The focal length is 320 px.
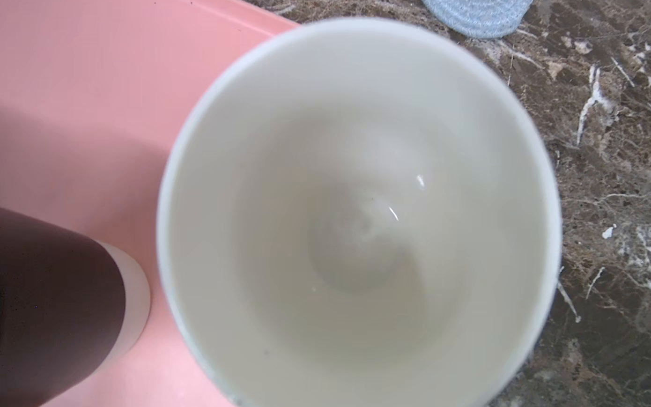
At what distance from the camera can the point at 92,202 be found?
0.21 m

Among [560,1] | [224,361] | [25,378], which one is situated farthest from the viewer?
[560,1]

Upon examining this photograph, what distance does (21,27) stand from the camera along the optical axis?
239 millimetres

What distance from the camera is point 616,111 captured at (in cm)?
23.2

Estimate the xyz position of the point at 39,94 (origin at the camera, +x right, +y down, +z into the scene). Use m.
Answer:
(-0.177, -0.063, 0.229)

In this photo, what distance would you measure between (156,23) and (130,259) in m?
0.15

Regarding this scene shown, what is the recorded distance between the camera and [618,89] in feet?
0.78

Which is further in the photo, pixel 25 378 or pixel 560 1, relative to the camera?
pixel 560 1

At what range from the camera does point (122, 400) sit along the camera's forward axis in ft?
0.63

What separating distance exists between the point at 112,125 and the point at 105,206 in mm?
50

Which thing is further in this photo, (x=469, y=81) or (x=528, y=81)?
(x=528, y=81)

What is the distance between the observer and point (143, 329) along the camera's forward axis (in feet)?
0.65

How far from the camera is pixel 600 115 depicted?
0.23 meters

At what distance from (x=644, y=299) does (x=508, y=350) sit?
9.79 inches

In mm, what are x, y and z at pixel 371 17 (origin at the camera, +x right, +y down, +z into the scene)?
(38, -134, 247)

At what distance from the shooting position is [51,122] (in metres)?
0.23

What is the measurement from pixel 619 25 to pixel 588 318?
0.785 ft

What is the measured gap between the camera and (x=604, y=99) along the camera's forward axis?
234 millimetres

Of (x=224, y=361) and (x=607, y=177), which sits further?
(x=607, y=177)

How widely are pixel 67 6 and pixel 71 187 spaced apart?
0.386 ft

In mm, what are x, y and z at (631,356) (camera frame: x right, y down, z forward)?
(219, 102, 192)

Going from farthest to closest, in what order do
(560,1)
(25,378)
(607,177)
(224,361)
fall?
1. (560,1)
2. (607,177)
3. (25,378)
4. (224,361)

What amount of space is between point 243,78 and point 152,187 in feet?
0.56
